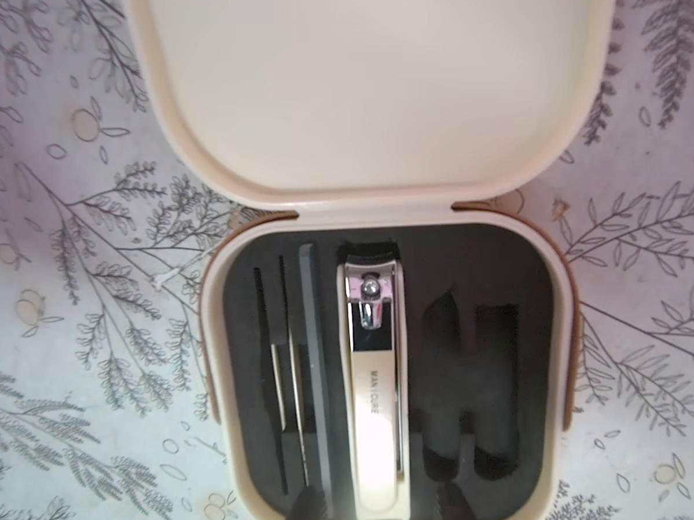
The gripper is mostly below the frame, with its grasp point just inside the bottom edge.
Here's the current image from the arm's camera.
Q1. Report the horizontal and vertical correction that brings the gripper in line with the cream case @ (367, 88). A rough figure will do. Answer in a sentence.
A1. Relative to where the gripper currently aims, the cream case lies 0 centimeters to the left and 9 centimeters up.

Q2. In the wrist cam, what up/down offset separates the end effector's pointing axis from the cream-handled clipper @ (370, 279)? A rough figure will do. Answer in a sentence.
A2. The end-effector-frame vertical offset from the gripper line to the cream-handled clipper @ (370, 279) comes out to 4 centimeters up.

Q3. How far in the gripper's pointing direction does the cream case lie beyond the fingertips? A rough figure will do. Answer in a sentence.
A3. Only counting the approach direction, the cream case is forward of the fingertip plane by 4 centimeters.

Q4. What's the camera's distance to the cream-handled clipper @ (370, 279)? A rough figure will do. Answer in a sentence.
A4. The distance from the camera to the cream-handled clipper @ (370, 279) is 11 centimeters.

